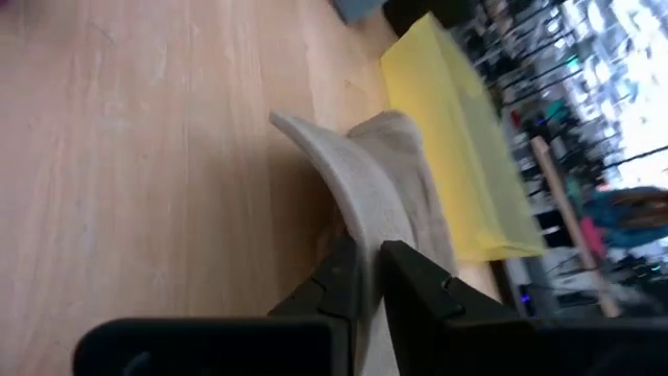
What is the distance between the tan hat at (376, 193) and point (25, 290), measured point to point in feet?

0.4 ft

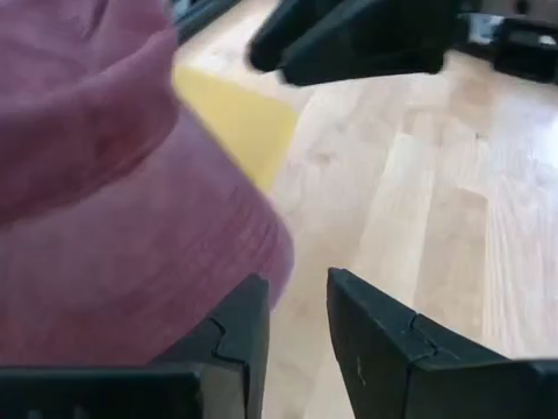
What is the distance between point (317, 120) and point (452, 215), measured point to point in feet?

0.5 ft

